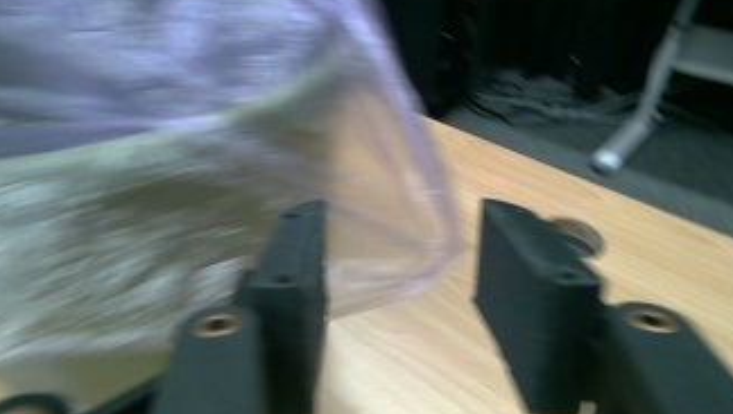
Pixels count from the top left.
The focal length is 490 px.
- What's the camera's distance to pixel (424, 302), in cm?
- 33 centimetres
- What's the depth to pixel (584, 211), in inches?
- 16 inches
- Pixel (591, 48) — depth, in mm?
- 1898 millimetres
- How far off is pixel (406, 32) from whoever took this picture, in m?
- 1.63 metres
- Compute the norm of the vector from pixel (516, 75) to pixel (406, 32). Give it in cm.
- 73 centimetres
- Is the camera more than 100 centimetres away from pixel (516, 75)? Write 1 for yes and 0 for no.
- 1
